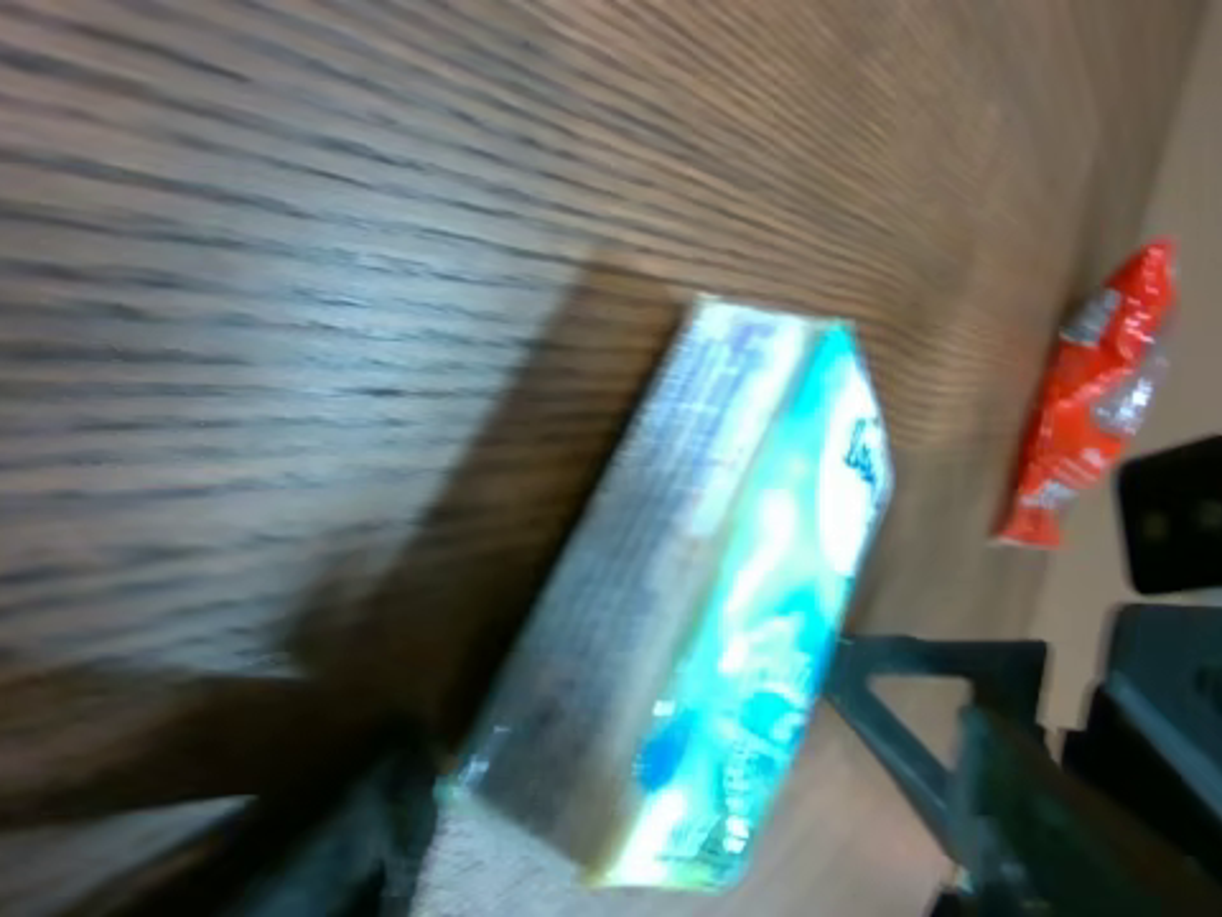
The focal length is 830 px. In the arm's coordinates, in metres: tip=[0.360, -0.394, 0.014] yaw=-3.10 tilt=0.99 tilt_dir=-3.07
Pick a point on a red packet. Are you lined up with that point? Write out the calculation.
Red packet: at (1108, 360)
Going straight down, the gripper lands at: (669, 744)
Offset right in the image ≈ 0.356 m
Offset up in the image ≈ -0.047 m (measured in the arm's xy plane; from this camera angle, the point appears above the landing spot)
Image right, in the arm's axes = (cos(yaw), sin(yaw)) = (cos(-3.10), sin(-3.10)) = (-0.999, -0.042)
Image up, in the arm's axes = (-sin(yaw), cos(yaw)) = (0.042, -0.999)
Move = offset right × image right + offset up × image up = 0.356 × (-0.999, -0.042) + (-0.047) × (0.042, -0.999) = (-0.358, 0.032) m
New position = tip + move = (0.360, -0.394) + (-0.358, 0.032) = (0.002, -0.362) m
Length of the move = √((-0.358)² + 0.032²) = 0.359 m
Lined up (within 0.02 m)? 0.359 ≥ 0.02, so no
